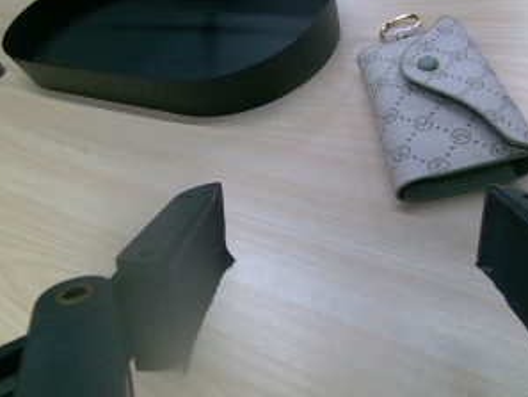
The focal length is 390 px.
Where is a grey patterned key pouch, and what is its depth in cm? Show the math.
Location: (461, 143)
Endpoints: (380, 137), (504, 87)
Size in the image = sqrt((504 - 380)^2 + (137 - 87)^2) = 134 px
Physical size: about 6.2 cm
Depth = focal length * physical size / size in the image = 390 * 6.2 / 134 = 18.0 cm
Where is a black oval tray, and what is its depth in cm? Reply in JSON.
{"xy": [191, 43], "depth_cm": 30.4}
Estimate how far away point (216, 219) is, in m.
0.10
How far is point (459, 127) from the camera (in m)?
0.17
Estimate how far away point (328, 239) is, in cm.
17.8
